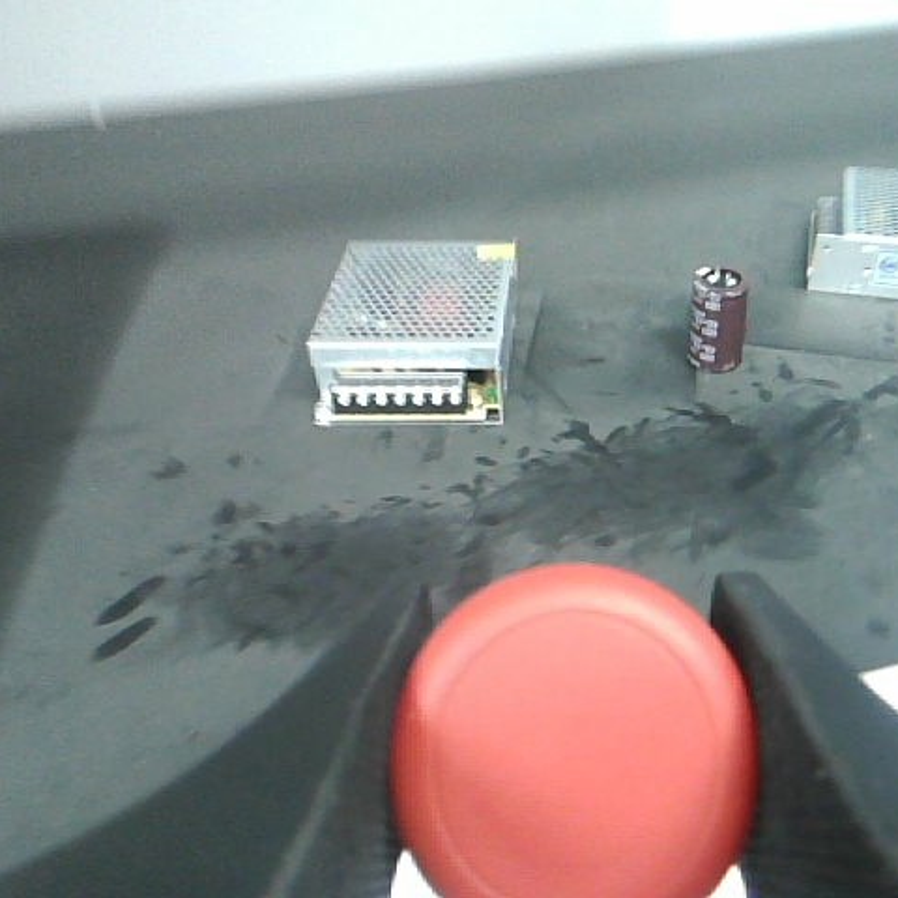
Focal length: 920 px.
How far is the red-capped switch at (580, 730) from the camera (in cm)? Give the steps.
Actual size ≈ 3.5 cm
Edge pixels: (393, 730), (754, 730)
Size in pixels = 754 - 393 = 361 px
Distance = focal length × actual size / size in pixels = 920 × 3.5 / 361 = 8.9 cm
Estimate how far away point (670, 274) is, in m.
0.595
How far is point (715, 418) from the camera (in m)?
0.475
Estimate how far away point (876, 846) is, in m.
0.064
